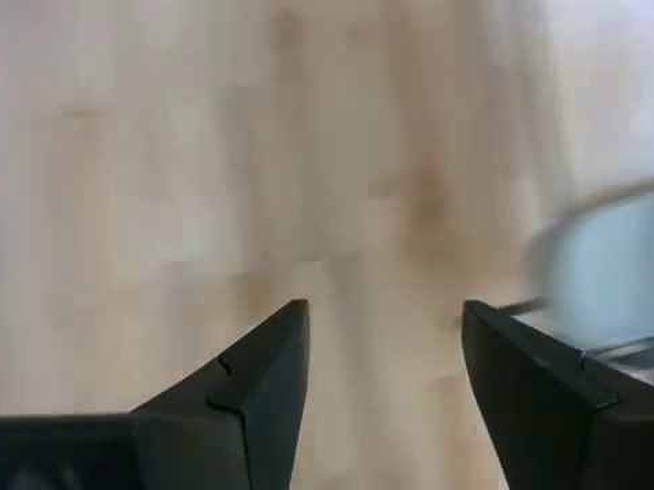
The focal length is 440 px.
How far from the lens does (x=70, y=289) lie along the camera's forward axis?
352 millimetres

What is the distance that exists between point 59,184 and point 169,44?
0.466ft

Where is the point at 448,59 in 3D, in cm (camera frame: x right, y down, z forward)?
(11.8, -17.9, 42.0)

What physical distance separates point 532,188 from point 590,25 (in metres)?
0.180

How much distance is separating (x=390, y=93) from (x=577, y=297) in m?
0.269

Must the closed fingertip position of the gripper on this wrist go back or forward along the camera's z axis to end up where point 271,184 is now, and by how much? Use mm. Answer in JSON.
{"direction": "forward", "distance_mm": 275}

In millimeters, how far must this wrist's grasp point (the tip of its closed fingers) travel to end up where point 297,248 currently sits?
281

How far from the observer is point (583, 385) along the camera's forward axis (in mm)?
64

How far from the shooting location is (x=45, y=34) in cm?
35.3

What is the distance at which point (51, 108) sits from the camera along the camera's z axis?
1.156 ft

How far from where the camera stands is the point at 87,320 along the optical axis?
1.159 ft

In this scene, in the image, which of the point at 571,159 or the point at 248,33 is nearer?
the point at 248,33

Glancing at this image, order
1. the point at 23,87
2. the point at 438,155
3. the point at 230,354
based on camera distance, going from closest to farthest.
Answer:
the point at 230,354, the point at 23,87, the point at 438,155

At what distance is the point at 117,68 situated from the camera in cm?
36.2

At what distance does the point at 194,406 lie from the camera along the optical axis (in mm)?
62

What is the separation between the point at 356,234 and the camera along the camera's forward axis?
15.62 inches

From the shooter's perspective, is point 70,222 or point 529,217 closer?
point 70,222

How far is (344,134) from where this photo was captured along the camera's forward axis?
397 millimetres

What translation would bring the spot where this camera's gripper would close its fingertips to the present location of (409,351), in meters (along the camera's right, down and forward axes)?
(0.059, 0.080, 0.296)

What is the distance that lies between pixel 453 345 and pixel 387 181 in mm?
165

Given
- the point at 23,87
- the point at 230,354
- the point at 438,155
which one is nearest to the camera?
the point at 230,354

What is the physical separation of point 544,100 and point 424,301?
0.799 ft

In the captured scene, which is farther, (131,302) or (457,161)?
(457,161)

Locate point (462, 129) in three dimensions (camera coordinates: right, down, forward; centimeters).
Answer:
(13.1, -11.1, 42.1)

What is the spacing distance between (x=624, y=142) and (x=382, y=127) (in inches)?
9.84

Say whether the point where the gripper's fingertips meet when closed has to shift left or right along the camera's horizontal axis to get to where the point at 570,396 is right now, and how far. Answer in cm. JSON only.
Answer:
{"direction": "right", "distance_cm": 1.8}

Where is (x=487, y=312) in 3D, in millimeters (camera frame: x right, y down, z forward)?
(36, 15, 97)
